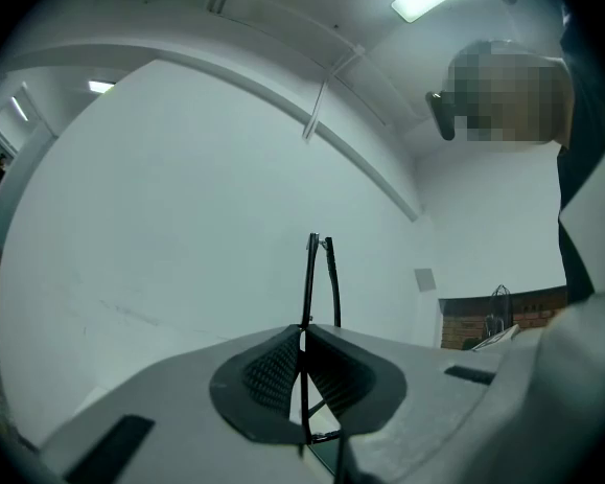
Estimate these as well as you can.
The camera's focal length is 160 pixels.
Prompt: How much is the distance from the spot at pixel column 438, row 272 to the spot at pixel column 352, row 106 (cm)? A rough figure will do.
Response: About 166 cm.

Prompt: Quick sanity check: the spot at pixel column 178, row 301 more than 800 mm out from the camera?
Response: No.

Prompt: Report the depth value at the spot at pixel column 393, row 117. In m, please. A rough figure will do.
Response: About 1.51 m.

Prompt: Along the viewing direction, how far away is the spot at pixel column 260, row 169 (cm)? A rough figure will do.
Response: About 59 cm.

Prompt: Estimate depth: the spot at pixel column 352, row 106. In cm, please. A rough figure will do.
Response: About 115 cm.

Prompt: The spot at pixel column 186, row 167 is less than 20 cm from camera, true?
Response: No.

